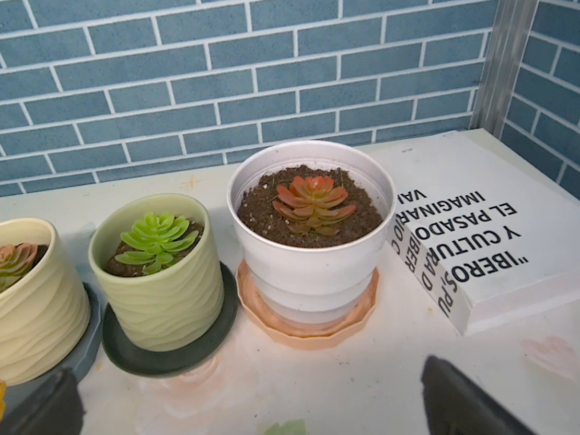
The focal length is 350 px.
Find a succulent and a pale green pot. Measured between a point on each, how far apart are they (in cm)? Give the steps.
Succulent: pixel (305, 202), depth: about 29.3 cm
Pale green pot: pixel (166, 305), depth: about 28.3 cm
Difference across the image: about 13.7 cm
Depth difference = 29.3 - 28.3 = 1.0 cm
Straight-line distance = sqrt(difference across the image^2 + depth difference^2) = sqrt(13.7^2 + 1.0^2) = 13.7 cm
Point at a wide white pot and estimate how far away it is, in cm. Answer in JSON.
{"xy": [312, 283], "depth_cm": 25.6}
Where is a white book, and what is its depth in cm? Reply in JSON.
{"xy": [504, 248], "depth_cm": 31.9}
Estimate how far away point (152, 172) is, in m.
0.62
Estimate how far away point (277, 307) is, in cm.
30.3
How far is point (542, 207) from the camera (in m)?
0.35
